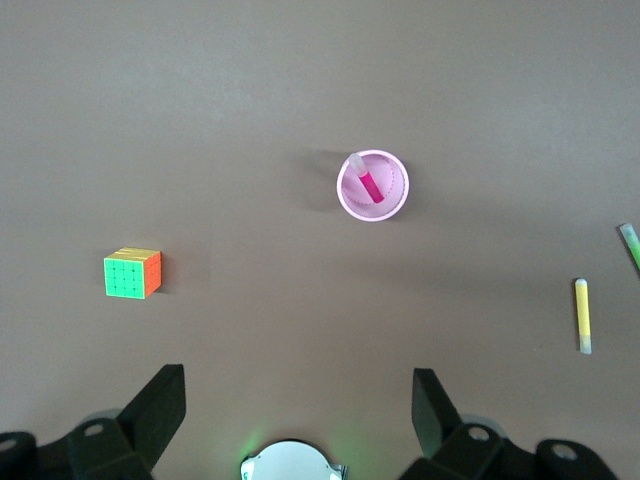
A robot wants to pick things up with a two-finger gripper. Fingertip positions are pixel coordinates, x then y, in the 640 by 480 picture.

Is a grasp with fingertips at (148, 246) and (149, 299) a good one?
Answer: Yes

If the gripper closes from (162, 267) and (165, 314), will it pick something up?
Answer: No

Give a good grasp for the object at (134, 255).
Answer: [[116, 248], [156, 292]]

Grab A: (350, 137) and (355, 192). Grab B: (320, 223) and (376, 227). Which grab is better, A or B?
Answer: A

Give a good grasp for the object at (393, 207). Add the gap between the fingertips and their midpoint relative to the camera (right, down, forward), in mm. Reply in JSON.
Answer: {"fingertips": [[348, 136], [363, 201]], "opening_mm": 86, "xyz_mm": [43, -96, 499]}

